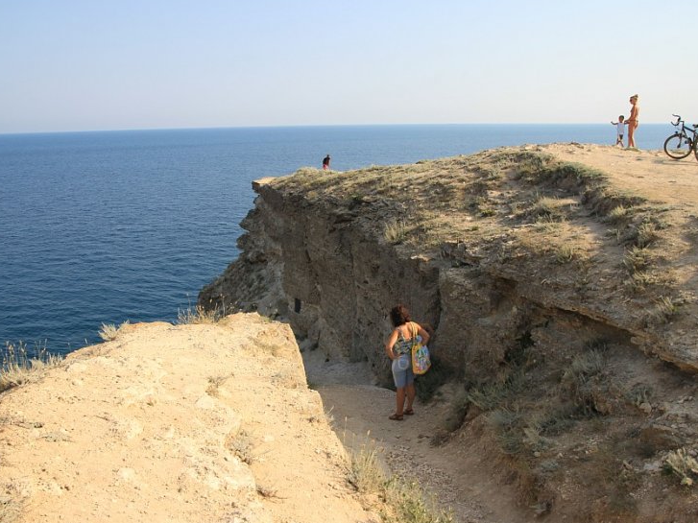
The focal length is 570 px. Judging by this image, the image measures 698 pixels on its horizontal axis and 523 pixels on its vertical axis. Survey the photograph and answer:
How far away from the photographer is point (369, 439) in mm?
10261

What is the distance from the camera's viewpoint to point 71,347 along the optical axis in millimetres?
27833

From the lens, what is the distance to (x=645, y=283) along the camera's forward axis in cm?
949

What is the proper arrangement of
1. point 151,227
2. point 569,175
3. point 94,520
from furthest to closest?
point 151,227
point 569,175
point 94,520

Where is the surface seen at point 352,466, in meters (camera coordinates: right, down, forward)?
(0.05, 2.49, 6.90)

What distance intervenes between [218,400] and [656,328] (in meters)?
6.54

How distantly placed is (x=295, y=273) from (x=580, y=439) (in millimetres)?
15593

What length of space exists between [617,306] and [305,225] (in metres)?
13.3

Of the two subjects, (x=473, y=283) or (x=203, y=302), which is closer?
(x=473, y=283)

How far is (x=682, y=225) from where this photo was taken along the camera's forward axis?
11020 mm

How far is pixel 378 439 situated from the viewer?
10411 mm

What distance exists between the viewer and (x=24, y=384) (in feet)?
24.4

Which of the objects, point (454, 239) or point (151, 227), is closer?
point (454, 239)

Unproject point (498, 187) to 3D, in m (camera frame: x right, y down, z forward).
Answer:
(4.29, -2.12, 16.38)

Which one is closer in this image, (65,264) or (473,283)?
(473,283)

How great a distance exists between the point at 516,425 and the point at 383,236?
783 centimetres

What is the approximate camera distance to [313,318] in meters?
22.1

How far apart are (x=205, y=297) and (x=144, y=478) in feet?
82.3

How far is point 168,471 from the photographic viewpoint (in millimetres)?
5998

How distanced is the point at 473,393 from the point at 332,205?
10171 mm

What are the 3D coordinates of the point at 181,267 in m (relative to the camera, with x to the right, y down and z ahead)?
(-12.54, 0.43, 42.55)

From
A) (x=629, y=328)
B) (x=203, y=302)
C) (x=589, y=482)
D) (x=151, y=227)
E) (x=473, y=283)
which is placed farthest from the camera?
(x=151, y=227)

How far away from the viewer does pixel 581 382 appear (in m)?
8.91
